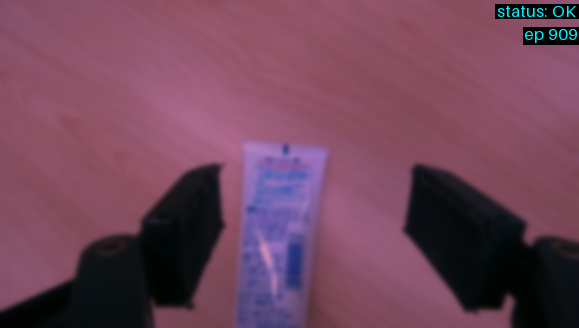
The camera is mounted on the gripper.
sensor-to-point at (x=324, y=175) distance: 21.1 centimetres
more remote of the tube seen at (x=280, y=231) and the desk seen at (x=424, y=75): The desk
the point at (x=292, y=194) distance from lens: 19.5 centimetres
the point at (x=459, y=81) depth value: 23.4 centimetres
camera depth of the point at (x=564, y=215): 20.4 centimetres
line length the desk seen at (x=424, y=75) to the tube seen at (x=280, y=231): 16.8 centimetres
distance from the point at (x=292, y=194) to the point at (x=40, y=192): 18.5 centimetres
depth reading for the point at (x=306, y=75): 23.7 centimetres
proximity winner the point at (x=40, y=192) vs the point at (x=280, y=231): The point at (x=280, y=231)
